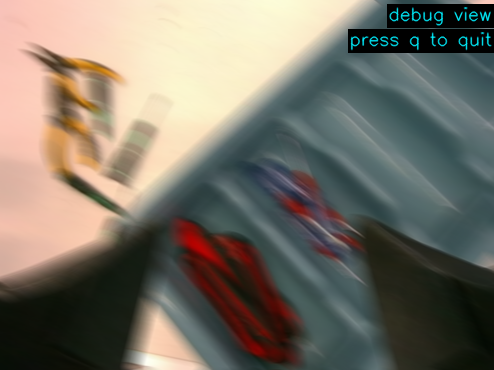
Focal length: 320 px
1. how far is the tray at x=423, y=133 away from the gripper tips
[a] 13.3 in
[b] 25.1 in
a
